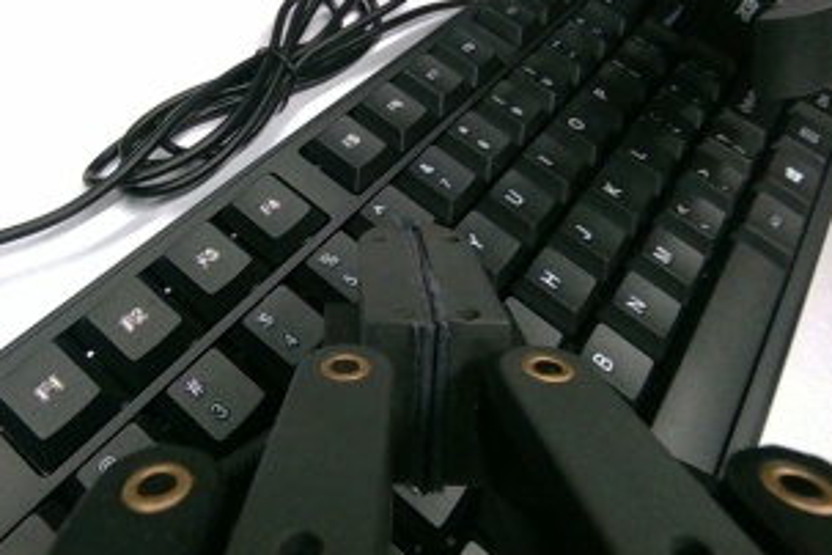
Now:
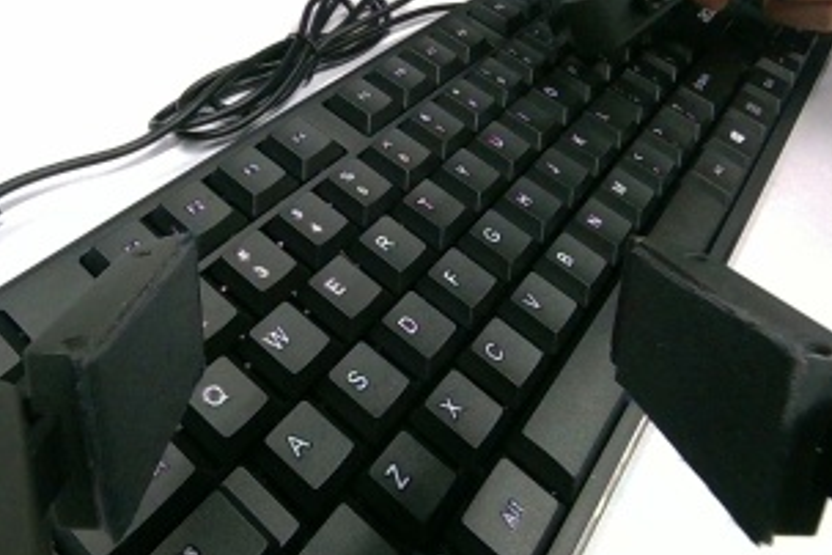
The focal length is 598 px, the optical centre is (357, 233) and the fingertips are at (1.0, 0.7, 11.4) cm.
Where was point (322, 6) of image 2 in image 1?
[300, 9]
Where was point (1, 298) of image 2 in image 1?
out of view
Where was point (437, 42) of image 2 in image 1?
[439, 61]
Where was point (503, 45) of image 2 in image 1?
[518, 62]
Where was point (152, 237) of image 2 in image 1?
[76, 371]
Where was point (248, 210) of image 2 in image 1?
[203, 315]
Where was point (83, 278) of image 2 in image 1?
out of view
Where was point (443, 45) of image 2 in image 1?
[446, 65]
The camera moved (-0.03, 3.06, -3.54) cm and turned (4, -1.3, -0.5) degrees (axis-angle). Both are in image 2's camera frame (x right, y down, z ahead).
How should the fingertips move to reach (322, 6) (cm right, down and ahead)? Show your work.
Match in image 1: (300, 9)
Lens distortion: small
Corrected for the turn = (300, 9) rotated by (-4, 1.3, 0.5) degrees = (317, 55)
Shift in y = 55 - 6 = 49 px
Pixels from centre = 55 - 233 = -178 px
Depth = (focal length × move down - pixels from centre × move ahead) / shift = (598 × 3.06 - (-178) × (-3.54)) / 49 = (1829.88 - 630.12) / 49 = 1199.76 / 49 = 24.5 cm
Right of the camera = (x - centre x) × depth / focal length = (322 - 357) × 24.5 / 598 = -1.4 cm
Down from the camera = (y - centre y) × depth / focal length = (6 - 233) × 24.5 / 598 = -9.3 cm
From the fingertips = (right, down, depth) - fingertips = (-1.4, -9.3, 24.5) - (1.0, 0.7, 11.4) = (-2.4, -10.0, 13.1) cm
Between the fingers? no
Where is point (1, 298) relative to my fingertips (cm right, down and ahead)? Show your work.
Match in image 1: out of view, so can't triangulate
Depth by eye ≈ 13.0 cm
Right of the camera = (x - centre x) × depth / focal length = (1 - 357) × 13.0 / 598 = -7.7 cm
Down from the camera = (y - centre y) × depth / focal length = (298 - 233) × 13.0 / 598 = 1.4 cm
From the fingertips = (right, down, depth) - fingertips = (-7.7, 1.4, 13.0) - (1.0, 0.7, 11.4) = (-8.7, 0.7, 1.6) cm
Between the fingers? no
